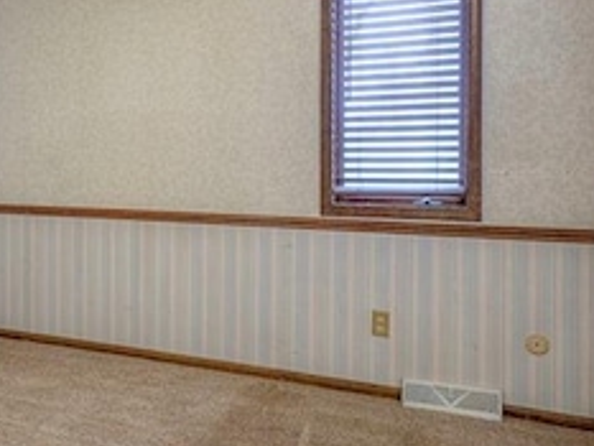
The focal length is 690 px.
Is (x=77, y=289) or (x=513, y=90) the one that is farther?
(x=77, y=289)

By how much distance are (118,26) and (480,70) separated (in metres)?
1.96

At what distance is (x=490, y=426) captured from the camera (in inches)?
136

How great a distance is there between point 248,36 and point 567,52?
146 cm

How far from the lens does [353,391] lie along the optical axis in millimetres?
3738

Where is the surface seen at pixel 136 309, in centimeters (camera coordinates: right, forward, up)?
(-97, 406, -51)

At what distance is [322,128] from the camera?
3.66 meters

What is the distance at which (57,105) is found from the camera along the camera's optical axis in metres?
4.07

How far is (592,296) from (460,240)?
0.56 m

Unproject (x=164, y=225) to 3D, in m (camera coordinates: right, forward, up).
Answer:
(-0.78, 3.97, -0.01)

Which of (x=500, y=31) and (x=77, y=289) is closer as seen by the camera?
(x=500, y=31)

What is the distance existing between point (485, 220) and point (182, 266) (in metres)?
1.56

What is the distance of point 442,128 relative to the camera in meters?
3.58

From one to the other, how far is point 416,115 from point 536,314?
103 centimetres

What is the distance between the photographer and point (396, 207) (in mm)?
3660

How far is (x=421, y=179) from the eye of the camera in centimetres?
364

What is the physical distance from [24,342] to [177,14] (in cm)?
226

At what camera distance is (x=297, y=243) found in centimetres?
378

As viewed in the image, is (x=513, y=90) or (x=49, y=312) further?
(x=49, y=312)

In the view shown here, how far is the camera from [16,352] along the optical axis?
3.95 metres

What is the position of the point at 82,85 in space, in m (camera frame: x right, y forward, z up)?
(-1.31, 4.01, 0.84)
